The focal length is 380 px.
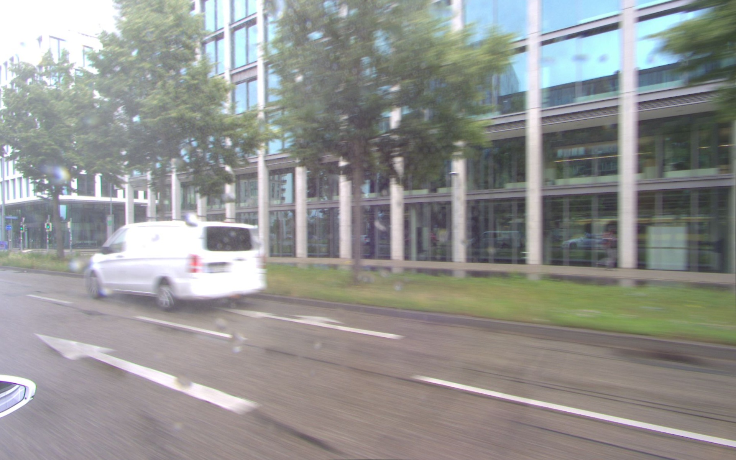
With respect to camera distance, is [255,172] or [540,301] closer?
[540,301]

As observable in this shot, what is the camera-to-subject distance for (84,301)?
893cm

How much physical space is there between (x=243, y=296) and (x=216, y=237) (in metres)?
1.25

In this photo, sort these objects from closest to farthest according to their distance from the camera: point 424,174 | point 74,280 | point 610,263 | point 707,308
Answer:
point 707,308, point 424,174, point 74,280, point 610,263

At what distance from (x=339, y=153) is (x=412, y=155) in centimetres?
295

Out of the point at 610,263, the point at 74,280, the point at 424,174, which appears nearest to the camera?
the point at 424,174

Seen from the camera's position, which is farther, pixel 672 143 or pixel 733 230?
pixel 672 143

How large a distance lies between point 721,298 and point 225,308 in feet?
37.7

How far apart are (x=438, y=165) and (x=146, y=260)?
844 cm

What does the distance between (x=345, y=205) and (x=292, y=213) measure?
8623mm

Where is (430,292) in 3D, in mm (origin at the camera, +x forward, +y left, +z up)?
(10223, -1690, -1449)

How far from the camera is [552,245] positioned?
19.5m

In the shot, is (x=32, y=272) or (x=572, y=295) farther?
(x=32, y=272)

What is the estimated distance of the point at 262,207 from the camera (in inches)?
1100

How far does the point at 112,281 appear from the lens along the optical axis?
29.2ft

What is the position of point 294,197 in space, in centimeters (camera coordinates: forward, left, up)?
(3101, 608, 313)

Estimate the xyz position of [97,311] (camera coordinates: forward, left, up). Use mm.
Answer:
(7758, 5585, -1474)

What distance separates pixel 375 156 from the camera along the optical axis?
11519 mm

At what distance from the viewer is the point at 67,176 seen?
19.5m

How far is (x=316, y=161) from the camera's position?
1125 cm

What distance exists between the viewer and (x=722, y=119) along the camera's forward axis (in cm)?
675

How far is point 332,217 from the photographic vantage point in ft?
88.7

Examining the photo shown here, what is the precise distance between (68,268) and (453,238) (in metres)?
18.1
